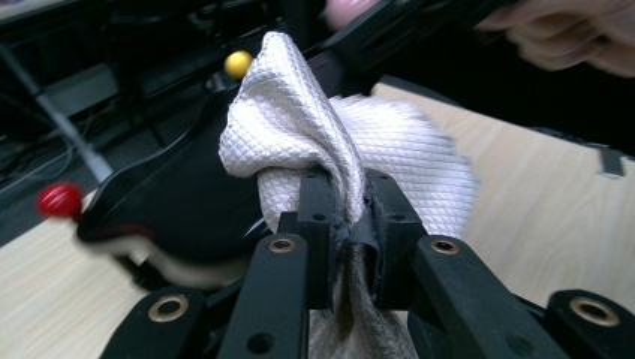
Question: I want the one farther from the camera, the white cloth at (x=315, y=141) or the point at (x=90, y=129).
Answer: The point at (x=90, y=129)

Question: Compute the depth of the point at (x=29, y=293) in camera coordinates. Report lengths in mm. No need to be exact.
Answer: About 371 mm

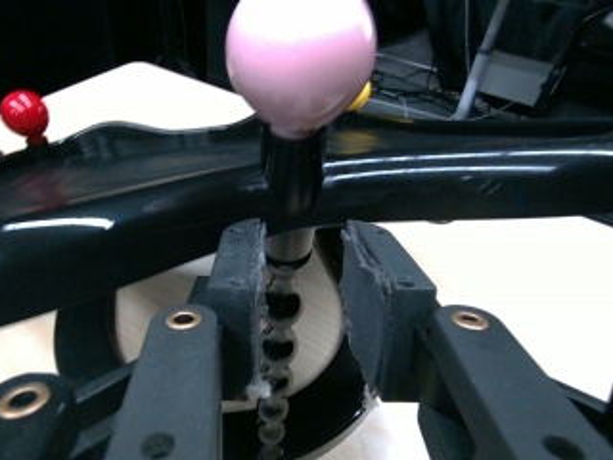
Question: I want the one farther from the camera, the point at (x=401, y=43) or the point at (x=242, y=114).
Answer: The point at (x=401, y=43)

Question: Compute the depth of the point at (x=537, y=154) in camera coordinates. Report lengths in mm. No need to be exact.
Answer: About 144 mm

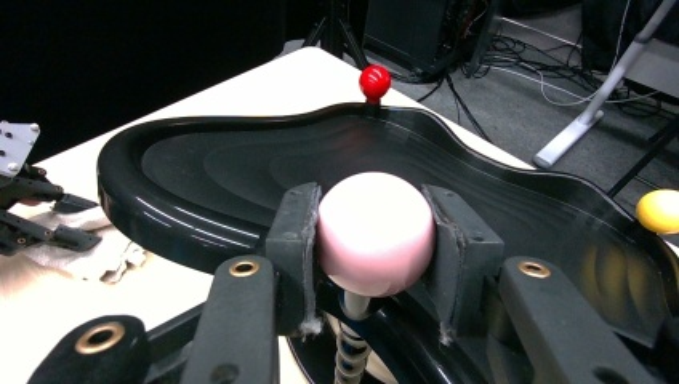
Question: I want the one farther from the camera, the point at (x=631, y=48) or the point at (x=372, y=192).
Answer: The point at (x=631, y=48)

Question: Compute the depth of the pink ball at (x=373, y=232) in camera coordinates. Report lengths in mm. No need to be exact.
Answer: About 82 mm

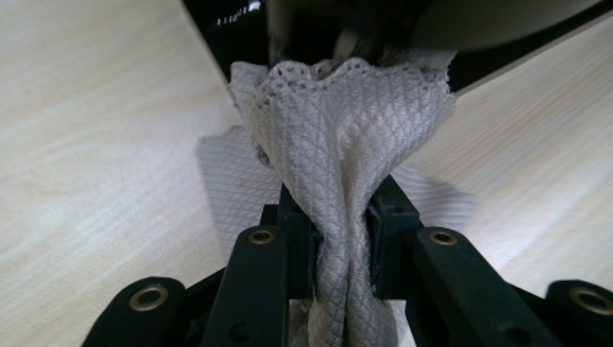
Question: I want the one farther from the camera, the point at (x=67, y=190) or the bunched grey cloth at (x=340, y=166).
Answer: The point at (x=67, y=190)

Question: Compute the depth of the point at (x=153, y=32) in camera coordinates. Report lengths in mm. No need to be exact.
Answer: About 160 mm

